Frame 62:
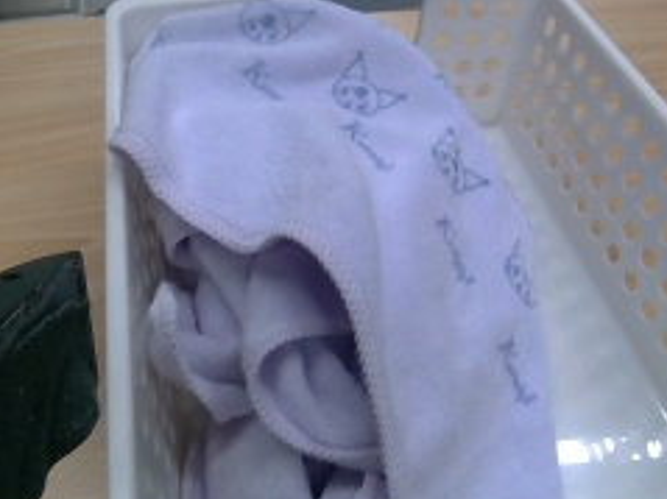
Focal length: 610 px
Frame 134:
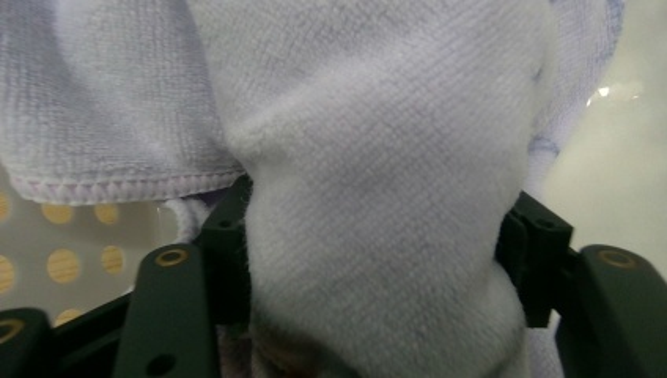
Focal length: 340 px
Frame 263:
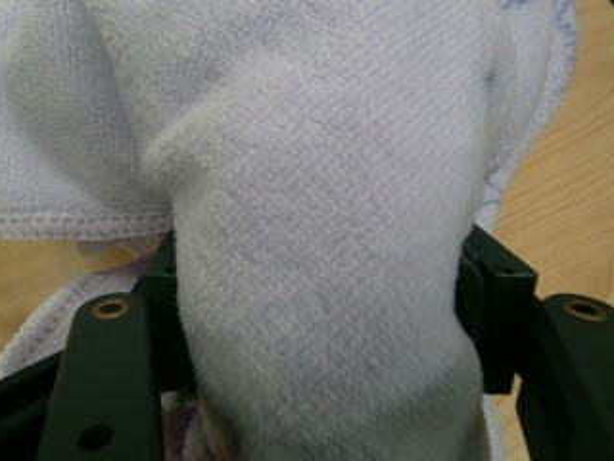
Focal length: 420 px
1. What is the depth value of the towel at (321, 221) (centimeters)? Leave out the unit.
6.2
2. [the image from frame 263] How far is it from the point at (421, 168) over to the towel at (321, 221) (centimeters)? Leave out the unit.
1.7
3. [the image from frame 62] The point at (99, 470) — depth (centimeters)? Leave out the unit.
21.6
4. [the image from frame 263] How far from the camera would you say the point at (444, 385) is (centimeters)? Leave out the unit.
6.4
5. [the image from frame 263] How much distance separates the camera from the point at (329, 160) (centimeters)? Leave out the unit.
6.2
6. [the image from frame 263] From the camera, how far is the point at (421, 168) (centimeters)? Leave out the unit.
6.4
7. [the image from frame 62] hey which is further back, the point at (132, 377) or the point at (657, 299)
point at (657, 299)
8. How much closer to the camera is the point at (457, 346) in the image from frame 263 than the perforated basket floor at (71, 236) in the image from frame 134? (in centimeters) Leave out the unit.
6.1
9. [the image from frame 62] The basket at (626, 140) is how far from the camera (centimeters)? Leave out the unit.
25.9
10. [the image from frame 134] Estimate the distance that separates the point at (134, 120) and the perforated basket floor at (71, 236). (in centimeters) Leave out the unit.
7.0
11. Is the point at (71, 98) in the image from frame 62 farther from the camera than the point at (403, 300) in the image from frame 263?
yes
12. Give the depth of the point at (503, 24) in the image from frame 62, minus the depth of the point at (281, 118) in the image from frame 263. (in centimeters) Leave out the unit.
25.1
